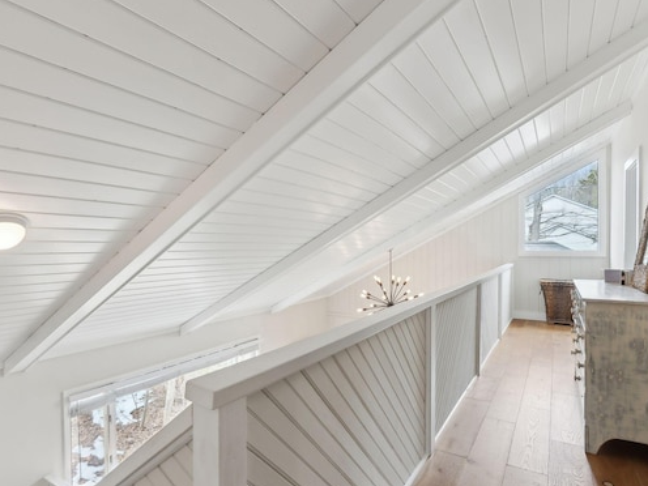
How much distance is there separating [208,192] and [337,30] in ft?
2.77

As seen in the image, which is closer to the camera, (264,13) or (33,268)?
(264,13)

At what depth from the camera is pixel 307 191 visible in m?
2.59

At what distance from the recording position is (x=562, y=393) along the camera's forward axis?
301 centimetres

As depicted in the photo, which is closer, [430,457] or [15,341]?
[430,457]

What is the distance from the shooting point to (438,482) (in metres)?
1.89

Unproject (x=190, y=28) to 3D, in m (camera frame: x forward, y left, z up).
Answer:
(1.21, 0.40, 0.64)

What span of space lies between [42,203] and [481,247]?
20.2 feet

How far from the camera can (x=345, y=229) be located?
3.32 m

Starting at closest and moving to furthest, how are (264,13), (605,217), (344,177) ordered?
(264,13) < (344,177) < (605,217)

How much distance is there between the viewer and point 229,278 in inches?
139

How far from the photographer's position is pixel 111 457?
12.5 ft

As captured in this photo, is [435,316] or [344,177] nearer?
[435,316]

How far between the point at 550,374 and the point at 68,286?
11.9ft

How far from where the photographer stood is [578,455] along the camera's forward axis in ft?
7.09

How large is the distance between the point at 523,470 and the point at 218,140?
2.09 metres

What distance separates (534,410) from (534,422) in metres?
0.19

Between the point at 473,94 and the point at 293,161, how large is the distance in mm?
1073

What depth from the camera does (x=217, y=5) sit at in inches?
46.6

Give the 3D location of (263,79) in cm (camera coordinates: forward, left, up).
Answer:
(152, 23, 61)

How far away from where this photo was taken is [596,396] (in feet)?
6.98

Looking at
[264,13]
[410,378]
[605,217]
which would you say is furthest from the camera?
[605,217]

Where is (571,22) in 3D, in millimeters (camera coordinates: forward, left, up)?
(2064, -1179, 1053)
